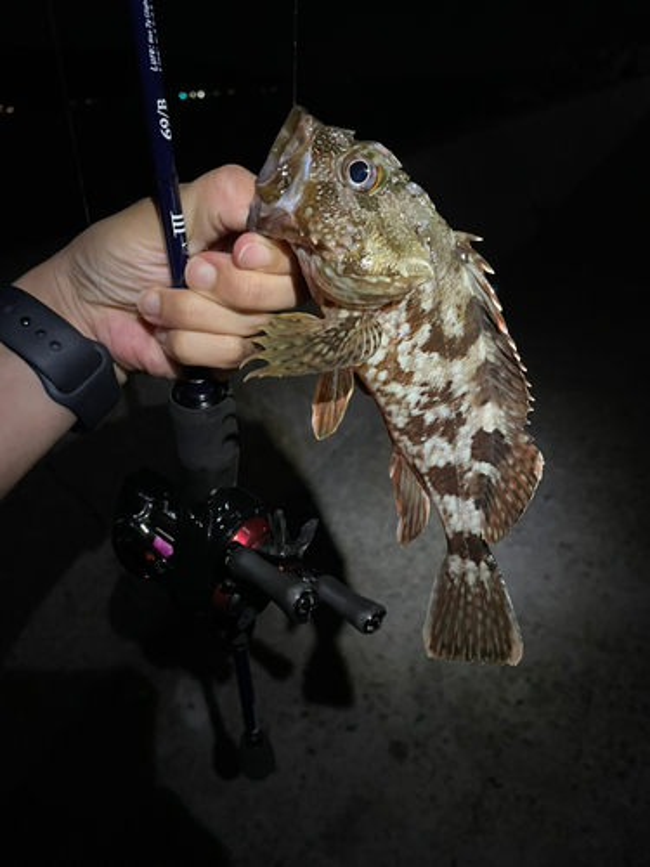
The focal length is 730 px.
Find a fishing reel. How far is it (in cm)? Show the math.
Pixel: (227, 555)
Edge pixels: (117, 510), (380, 621)
Span in pixels = √((380 − 117)² + (621 − 510)²) = 285 px
Physical span ≈ 10.1 cm
Depth = focal length × physical span ÷ span in pixels = 730 × 10.1 ÷ 285 = 25.9 cm
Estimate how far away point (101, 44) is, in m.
0.230
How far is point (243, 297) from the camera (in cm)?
24.7
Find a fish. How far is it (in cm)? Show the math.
Pixel: (406, 361)
Edge pixels: (297, 106), (520, 658)
Span in pixels = √((520 − 297)² + (658 − 106)²) = 595 px
Physical span ≈ 20.9 cm
Depth = focal length × physical span ÷ span in pixels = 730 × 20.9 ÷ 595 = 25.6 cm
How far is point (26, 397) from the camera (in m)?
0.268
